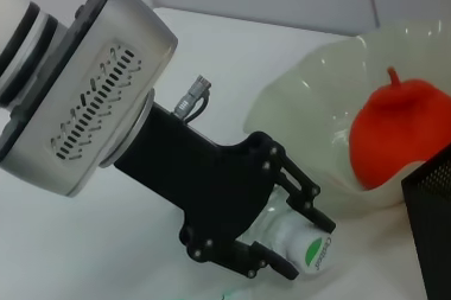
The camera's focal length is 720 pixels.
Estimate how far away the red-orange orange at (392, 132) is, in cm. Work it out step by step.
Real size: about 8.3 cm
Opposite edges: (353, 172), (437, 89)
Apparent size = sqrt((437 - 353)^2 + (172 - 89)^2) = 118 px
Distance from the camera = focal length * real size / apparent size = 720 * 8.3 / 118 = 50.6 cm
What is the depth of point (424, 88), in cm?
50.9
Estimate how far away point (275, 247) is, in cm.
48.1
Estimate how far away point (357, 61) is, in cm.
62.6
